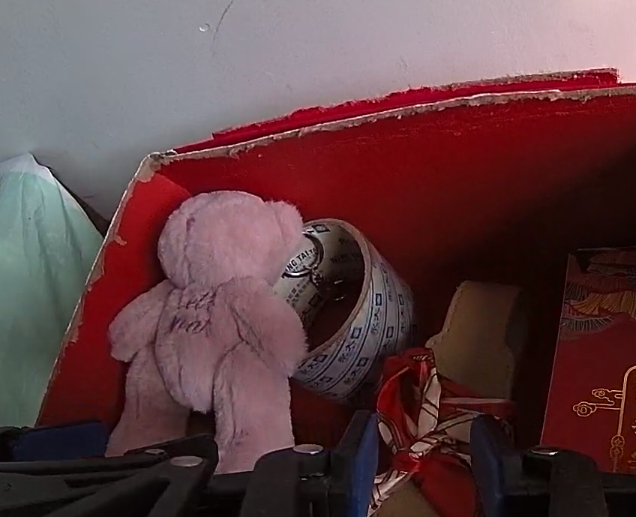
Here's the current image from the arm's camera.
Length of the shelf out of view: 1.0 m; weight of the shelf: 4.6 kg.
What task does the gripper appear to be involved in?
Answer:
It seems to be reaching into a box to pick up or place one of the items there.
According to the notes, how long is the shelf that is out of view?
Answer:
The shelf is 1.0 m long.
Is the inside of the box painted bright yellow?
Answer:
No, the inside of the box is red.
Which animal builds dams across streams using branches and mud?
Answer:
The beaver
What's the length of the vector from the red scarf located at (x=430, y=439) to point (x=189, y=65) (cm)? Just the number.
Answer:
25.6
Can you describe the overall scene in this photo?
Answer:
A worn box with a red interior stands against a pale wall and holds a pink plush toy, a roll of printed tape, a red patterned piece of fabric, a tan object and a dark red item with gold designs. Black and blue gripper parts extend along the bottom edge, and something pale green is at the left.
